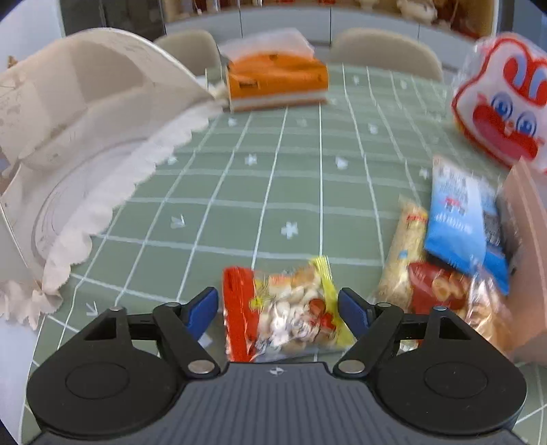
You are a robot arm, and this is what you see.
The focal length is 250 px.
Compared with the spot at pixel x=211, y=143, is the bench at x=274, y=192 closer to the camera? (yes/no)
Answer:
yes
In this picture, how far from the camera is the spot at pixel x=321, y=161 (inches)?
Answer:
10.5
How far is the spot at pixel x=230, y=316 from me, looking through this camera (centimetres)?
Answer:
14.2
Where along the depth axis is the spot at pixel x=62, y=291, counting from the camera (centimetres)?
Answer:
16.9
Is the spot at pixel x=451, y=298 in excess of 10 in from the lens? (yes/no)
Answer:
no
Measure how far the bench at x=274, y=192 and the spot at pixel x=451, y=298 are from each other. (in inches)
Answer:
6.9
